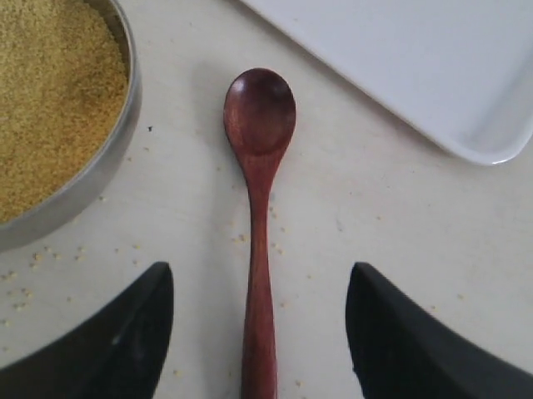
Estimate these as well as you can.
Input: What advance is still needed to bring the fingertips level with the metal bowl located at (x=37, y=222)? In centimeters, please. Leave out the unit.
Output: 3.2
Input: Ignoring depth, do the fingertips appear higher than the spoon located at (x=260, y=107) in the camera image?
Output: no
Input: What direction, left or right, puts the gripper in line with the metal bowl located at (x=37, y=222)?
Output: left
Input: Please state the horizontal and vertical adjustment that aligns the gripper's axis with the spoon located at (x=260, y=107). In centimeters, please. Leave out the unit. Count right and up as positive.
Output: -0.1, 3.2
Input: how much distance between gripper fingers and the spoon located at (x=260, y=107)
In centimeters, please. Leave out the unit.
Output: 12.6
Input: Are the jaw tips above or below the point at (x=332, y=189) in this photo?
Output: below
